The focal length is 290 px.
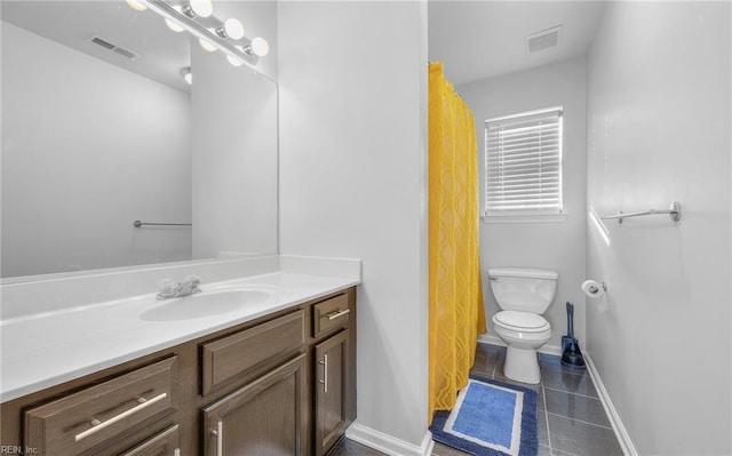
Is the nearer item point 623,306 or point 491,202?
point 623,306

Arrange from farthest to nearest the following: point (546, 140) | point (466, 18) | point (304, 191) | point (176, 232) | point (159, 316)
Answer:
point (546, 140), point (466, 18), point (304, 191), point (176, 232), point (159, 316)

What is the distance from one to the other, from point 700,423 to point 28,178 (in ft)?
7.18

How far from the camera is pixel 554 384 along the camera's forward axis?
6.57ft

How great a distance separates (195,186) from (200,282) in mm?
465

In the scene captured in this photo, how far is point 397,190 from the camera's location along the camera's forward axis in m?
1.37

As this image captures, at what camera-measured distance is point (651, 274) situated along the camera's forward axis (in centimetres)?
117

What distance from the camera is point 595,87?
2.09 metres

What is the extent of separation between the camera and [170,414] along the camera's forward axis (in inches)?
28.8

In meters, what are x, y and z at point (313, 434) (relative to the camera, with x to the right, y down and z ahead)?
(-0.22, 0.87, 1.21)

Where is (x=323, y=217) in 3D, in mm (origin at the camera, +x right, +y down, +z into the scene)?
(-235, -56, 1583)

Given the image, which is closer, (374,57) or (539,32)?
(374,57)

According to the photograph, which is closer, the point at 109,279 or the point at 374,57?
the point at 109,279

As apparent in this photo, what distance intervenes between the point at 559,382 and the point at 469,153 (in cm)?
173

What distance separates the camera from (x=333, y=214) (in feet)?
5.07

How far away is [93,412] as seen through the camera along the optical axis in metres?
0.59

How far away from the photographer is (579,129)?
93.0 inches

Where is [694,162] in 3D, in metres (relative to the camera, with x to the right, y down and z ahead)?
(1.00, -0.20, 0.88)

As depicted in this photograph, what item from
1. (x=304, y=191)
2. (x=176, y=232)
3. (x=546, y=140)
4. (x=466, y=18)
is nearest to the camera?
(x=176, y=232)

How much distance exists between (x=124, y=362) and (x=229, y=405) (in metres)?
0.34

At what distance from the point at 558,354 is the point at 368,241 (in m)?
2.13

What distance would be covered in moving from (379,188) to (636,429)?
62.7 inches

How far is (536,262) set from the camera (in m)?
2.49
